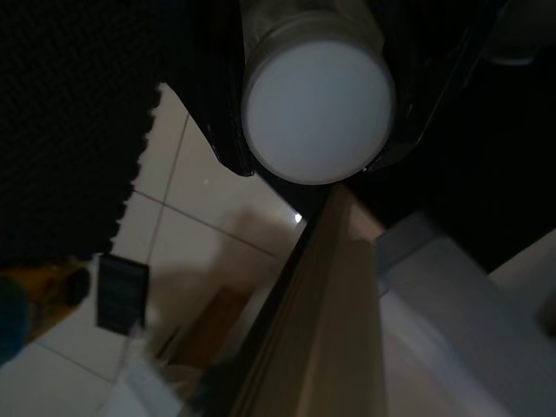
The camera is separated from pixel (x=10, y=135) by 0.572 m.
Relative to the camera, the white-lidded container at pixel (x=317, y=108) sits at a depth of 0.070 m.
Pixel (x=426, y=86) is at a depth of 0.072 m.
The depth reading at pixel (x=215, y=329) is 0.726 m.
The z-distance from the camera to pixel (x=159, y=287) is 0.875 m.
